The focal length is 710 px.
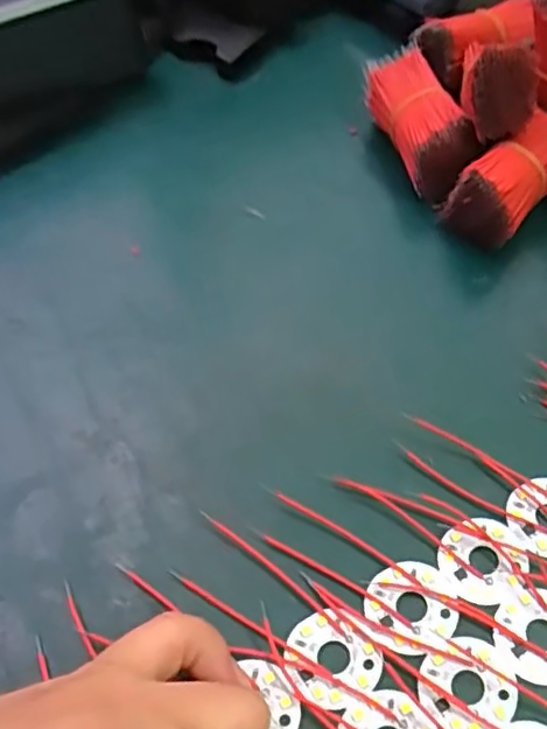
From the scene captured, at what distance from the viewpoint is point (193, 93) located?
0.402 metres

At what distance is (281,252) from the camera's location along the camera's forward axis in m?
0.328

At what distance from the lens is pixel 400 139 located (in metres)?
0.342

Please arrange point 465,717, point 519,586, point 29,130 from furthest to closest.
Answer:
point 29,130, point 519,586, point 465,717

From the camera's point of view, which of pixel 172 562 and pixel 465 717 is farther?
pixel 172 562

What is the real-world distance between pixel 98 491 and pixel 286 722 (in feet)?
0.350

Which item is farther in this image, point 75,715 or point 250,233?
point 250,233

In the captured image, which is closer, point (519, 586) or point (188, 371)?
point (519, 586)

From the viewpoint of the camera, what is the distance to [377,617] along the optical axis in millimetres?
226

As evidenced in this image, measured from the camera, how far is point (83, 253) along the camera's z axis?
1.079 ft

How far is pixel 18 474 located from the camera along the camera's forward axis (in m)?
0.270

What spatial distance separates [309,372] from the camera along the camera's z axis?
0.946ft

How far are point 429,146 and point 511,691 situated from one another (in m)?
0.231

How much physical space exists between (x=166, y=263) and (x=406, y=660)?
198 millimetres

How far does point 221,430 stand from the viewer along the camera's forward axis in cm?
27.4

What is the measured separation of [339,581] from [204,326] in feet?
0.407

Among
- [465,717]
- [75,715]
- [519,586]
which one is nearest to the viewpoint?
[75,715]

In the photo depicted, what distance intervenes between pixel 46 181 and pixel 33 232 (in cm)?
3.9

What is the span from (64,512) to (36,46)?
230 mm

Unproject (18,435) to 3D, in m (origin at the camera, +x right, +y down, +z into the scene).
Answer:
(-0.095, 0.028, 0.280)

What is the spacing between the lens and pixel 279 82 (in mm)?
397

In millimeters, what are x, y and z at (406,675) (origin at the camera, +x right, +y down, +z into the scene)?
(42, 99, 215)

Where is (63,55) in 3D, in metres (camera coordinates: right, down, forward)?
(-0.100, -0.148, 0.378)
